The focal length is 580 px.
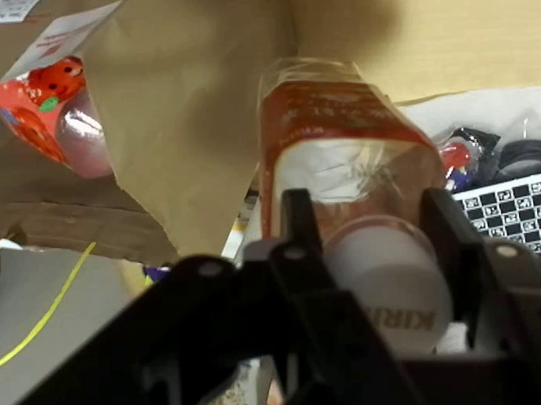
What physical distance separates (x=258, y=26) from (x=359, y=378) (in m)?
0.508

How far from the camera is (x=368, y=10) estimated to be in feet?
2.195

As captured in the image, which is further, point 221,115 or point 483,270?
point 221,115

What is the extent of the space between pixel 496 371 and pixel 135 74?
310mm

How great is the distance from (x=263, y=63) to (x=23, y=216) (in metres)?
0.265

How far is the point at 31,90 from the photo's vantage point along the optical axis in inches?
16.95

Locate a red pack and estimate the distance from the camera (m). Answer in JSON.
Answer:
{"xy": [50, 116], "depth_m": 0.425}

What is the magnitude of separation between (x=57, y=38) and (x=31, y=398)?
12.90 inches

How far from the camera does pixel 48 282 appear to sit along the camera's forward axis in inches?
53.29

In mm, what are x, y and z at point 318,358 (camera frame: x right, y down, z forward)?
(7, 24, 89)

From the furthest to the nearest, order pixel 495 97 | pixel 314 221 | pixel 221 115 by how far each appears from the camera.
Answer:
pixel 495 97 → pixel 221 115 → pixel 314 221

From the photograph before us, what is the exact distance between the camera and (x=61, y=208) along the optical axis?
50.5 cm

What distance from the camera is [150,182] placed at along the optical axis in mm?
380

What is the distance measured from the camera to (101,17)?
13.88 inches

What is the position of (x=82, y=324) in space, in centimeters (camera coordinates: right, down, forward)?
(-39.5, 25.5, 122.2)

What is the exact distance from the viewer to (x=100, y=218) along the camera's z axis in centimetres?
48.4

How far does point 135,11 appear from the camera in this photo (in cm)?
35.9

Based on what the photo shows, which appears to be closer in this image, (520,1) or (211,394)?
(211,394)
